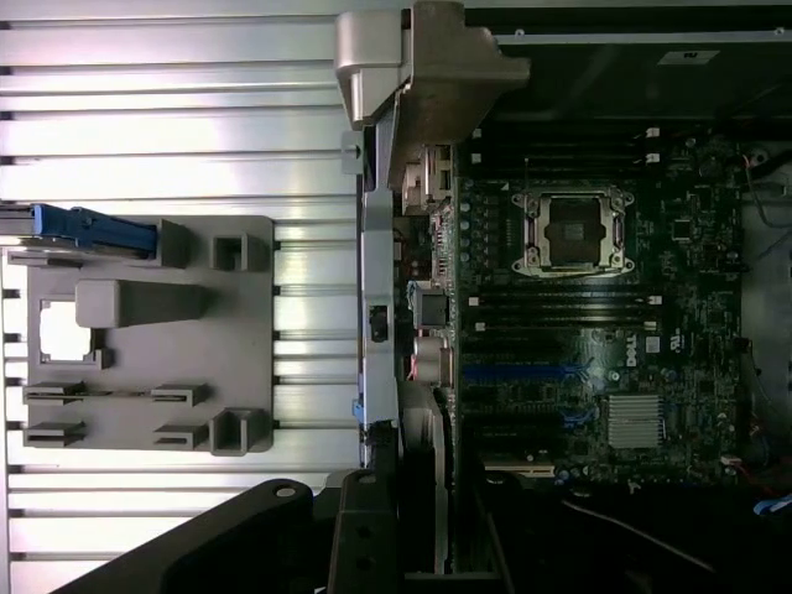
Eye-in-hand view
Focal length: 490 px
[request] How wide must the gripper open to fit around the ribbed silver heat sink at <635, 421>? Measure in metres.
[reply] 0.04 m
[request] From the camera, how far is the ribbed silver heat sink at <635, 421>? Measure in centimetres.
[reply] 40 cm
